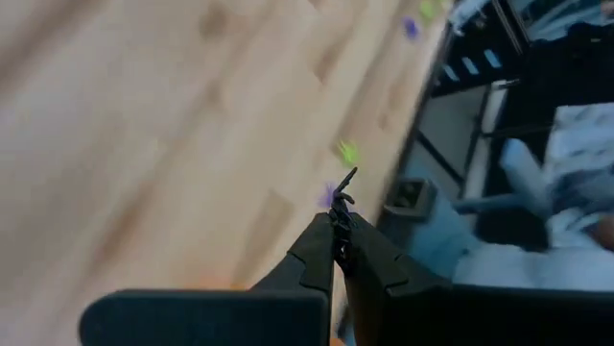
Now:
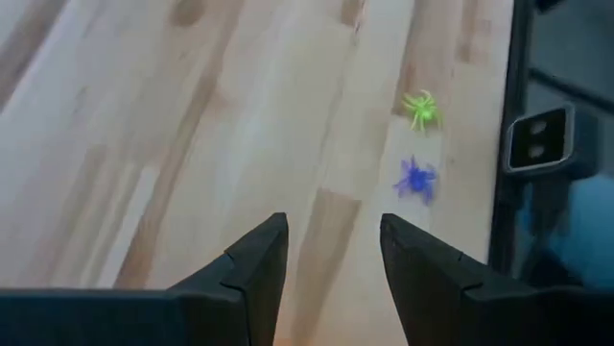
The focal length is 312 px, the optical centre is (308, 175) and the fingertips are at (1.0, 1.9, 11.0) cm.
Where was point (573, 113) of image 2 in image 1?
[426, 188]
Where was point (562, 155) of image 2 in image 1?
[414, 209]
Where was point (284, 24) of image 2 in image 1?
[278, 64]
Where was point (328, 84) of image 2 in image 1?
[295, 117]
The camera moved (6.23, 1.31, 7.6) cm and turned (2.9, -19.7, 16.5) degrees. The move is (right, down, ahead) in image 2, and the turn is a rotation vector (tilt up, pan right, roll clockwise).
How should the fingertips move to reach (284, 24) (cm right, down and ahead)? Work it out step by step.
Same point in image 1: (278, 64)
Lens distortion: small
Corrected for the turn = (278, 64) rotated by (-2.9, 19.7, -16.5) degrees = (357, 78)
Disparity in x = 357 - 284 = 73 px
Pixels from centre = 357 - 308 = 49 px
Depth = (focal length · move right - pixels from centre · move ahead) / disparity = (312 · 6.23 - 49 · 7.6) / 73 = (1943.76 - 372.4) / 73 = 1571.36 / 73 = 21.5 cm
Right of the camera = (x - centre x) · depth / focal length = (284 - 308) · 21.5 / 312 = -1.7 cm
Down from the camera = (y - centre y) · depth / focal length = (24 - 175) · 21.5 / 312 = -10.4 cm
From the fingertips = (right, down, depth) - fingertips = (-1.7, -10.4, 21.5) - (1.0, 1.9, 11.0) = (-2.7, -12.3, 10.5) cm
Between the fingers? no
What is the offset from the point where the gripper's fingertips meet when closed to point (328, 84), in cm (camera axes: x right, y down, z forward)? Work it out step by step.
Same point in image 1: (295, 117)
Lens distortion: small
Corrected for the turn = (295, 117) rotated by (-2.9, 19.7, -16.5) degrees = (389, 122)
Disparity in x = 389 - 328 = 61 px
Pixels from centre = 389 - 308 = 81 px
Depth = (focal length · move right - pixels from centre · move ahead) / disparity = (312 · 6.23 - 81 · 7.6) / 61 = (1943.76 - 615.6) / 61 = 1328.16 / 61 = 21.8 cm
Right of the camera = (x - centre x) · depth / focal length = (328 - 308) · 21.8 / 312 = 1.4 cm
Down from the camera = (y - centre y) · depth / focal length = (84 - 175) · 21.8 / 312 = -6.4 cm
From the fingertips = (right, down, depth) - fingertips = (1.4, -6.4, 21.8) - (1.0, 1.9, 11.0) = (0.4, -8.3, 10.8) cm
Between the fingers? no
